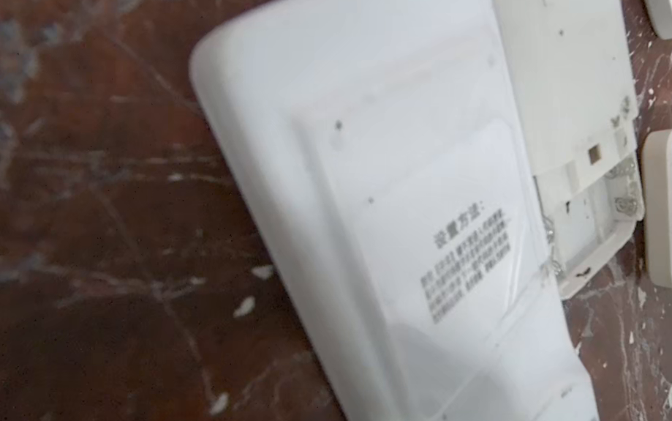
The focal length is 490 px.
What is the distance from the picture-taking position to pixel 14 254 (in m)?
0.073

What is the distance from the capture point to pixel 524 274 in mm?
96

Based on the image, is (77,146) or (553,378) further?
(553,378)

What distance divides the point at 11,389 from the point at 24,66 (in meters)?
0.038

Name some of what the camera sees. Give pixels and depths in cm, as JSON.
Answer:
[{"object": "wide remote", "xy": [398, 204], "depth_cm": 7.8}]

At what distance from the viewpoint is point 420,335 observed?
8.1cm

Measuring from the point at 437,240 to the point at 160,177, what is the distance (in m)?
0.043

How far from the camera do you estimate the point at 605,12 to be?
114 millimetres

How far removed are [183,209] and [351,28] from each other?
0.118 feet

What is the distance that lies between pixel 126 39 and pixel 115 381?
4.5cm

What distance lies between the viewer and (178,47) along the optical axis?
0.269 feet

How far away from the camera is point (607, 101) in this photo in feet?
0.376

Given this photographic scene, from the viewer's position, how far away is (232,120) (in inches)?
2.79

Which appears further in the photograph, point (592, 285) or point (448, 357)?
point (592, 285)

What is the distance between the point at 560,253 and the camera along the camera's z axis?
12.1 cm

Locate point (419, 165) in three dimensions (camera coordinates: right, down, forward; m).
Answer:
(0.014, -0.007, 0.080)

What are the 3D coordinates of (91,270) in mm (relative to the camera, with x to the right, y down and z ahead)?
(-32, 8, 77)

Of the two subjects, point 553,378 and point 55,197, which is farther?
point 553,378
